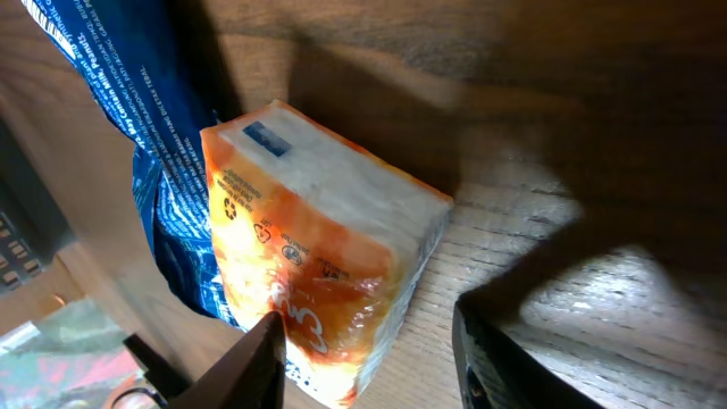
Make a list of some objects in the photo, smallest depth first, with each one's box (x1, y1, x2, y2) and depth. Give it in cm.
1. orange and white packet: [201, 101, 452, 408], 7.1 cm
2. blue plastic wrapper: [22, 0, 236, 326], 9.2 cm
3. clear plastic bag: [0, 299, 143, 409], 82.5 cm

